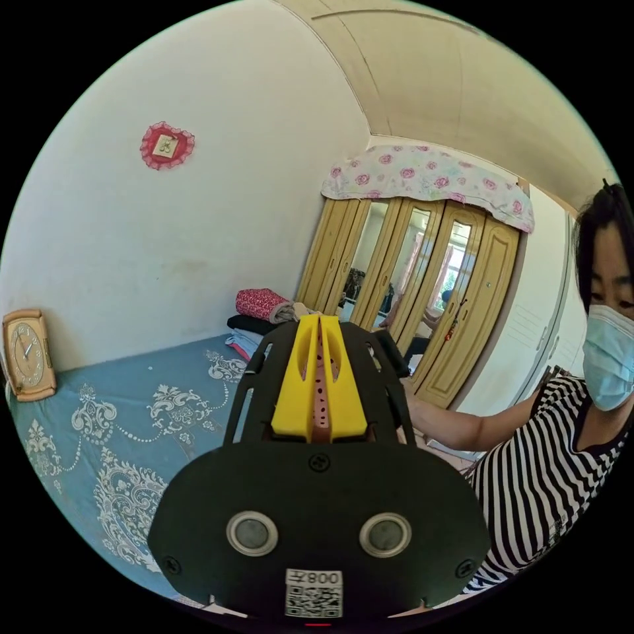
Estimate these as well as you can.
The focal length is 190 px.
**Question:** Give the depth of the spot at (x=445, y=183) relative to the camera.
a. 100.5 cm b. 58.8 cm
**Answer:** a. 100.5 cm

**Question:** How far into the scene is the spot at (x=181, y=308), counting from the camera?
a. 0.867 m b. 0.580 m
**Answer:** a. 0.867 m

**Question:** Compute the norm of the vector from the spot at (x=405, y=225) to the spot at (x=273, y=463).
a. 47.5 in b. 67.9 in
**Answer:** b. 67.9 in

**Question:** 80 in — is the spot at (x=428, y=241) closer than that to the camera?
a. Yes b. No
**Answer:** a. Yes

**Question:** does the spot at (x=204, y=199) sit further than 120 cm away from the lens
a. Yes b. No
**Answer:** b. No

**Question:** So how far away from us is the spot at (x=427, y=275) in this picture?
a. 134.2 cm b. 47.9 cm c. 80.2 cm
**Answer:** a. 134.2 cm

